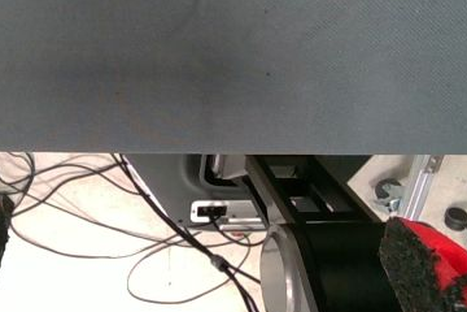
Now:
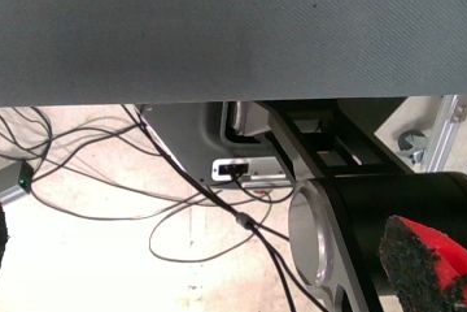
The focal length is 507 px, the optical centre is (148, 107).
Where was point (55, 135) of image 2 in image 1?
[37, 171]
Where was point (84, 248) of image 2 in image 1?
[62, 286]
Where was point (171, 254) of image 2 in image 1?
[149, 295]
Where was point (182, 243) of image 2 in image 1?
[160, 284]
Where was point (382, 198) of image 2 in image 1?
[348, 245]
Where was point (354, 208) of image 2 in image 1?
[322, 254]
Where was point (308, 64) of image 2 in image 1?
[262, 124]
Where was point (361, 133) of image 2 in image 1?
[334, 181]
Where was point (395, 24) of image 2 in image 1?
[338, 92]
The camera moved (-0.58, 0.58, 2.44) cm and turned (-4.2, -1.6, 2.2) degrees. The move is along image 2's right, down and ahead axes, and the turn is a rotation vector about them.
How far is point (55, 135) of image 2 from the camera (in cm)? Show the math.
Match in image 1: (37, 171)
Lens distortion: small
Corrected for the turn = (37, 171) rotated by (4.2, 1.6, -2.2) degrees = (54, 137)
Shift in y = 137 - 135 = 2 px, too small to triangulate
Depth by eye ≈ 135.3 cm
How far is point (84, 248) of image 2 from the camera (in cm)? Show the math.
Match in image 1: (62, 286)
Lens distortion: small
Corrected for the turn = (62, 286) rotated by (4.2, 1.6, -2.2) degrees = (84, 247)
Shift in y = 247 - 248 = -1 px, too small to triangulate
Depth by eye ≈ 164.9 cm
